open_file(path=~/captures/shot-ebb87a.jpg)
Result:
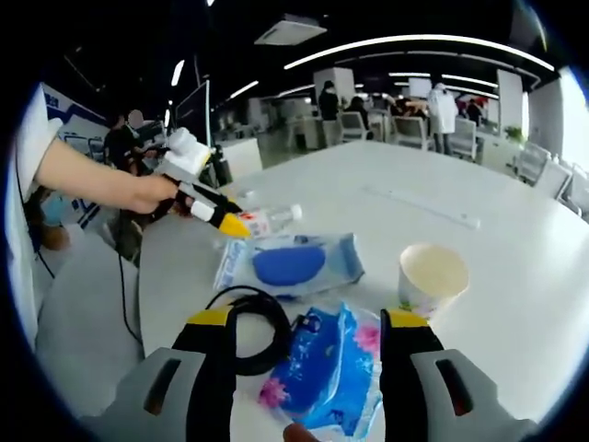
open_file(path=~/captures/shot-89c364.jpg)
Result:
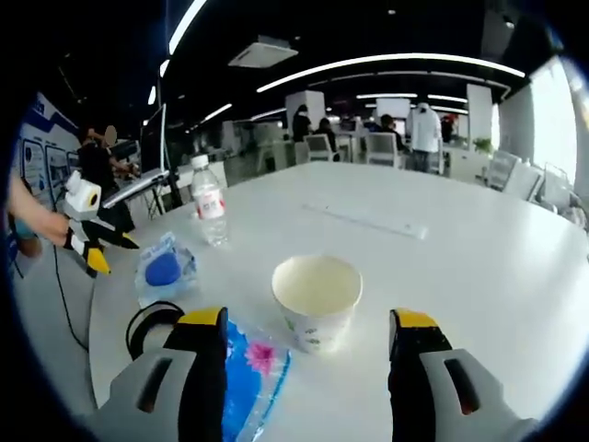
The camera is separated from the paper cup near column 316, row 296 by 5.3 inches.
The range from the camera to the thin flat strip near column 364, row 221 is 15.6 inches.
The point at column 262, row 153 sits 186.9 inches from the camera.
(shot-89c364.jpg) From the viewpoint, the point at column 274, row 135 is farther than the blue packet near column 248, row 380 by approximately 185.6 inches.
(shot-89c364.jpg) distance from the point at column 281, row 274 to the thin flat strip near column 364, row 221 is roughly 11.1 inches
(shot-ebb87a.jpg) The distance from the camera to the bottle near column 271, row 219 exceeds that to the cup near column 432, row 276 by 7.7 inches.
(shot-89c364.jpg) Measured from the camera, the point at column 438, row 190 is 21.6 inches away.
